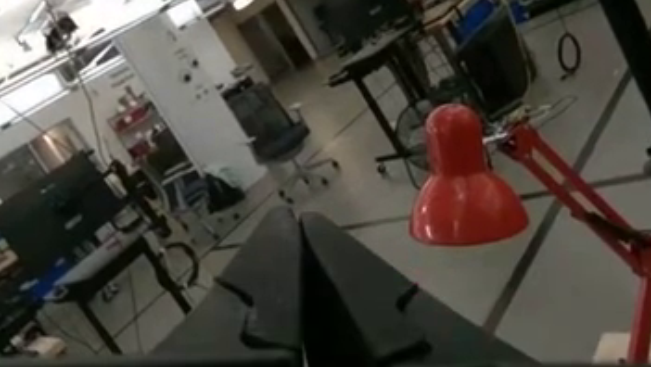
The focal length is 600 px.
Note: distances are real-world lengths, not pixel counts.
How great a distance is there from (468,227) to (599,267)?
2.245 meters

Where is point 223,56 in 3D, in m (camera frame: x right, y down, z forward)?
(-0.968, -1.197, 5.521)

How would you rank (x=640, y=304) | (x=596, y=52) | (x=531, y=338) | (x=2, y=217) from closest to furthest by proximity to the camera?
1. (x=640, y=304)
2. (x=531, y=338)
3. (x=2, y=217)
4. (x=596, y=52)

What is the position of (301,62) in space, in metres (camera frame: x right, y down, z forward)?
(-0.240, -1.153, 5.637)

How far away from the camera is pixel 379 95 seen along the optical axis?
5047mm

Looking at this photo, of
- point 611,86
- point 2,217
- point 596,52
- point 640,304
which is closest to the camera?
point 640,304

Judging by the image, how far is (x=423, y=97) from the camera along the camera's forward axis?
4.728m

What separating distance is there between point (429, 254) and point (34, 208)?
211.5cm

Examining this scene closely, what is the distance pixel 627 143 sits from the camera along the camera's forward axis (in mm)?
3337

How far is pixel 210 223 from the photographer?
19.175 ft

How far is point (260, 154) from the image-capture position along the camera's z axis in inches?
220.98

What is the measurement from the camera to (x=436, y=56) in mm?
5011

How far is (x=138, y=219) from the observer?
3296mm

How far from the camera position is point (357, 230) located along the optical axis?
164.87 inches

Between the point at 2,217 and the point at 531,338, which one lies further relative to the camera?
the point at 2,217

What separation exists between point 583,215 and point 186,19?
17.044 feet

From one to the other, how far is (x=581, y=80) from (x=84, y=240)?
345.0 cm

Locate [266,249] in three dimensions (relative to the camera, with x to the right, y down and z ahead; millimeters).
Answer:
(-9, 9, 88)

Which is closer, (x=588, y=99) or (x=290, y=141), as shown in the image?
(x=588, y=99)

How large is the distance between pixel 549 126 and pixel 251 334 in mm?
4221

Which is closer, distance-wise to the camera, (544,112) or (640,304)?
(640,304)

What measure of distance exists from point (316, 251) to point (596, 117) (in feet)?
13.268

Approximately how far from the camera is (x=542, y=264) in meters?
2.849
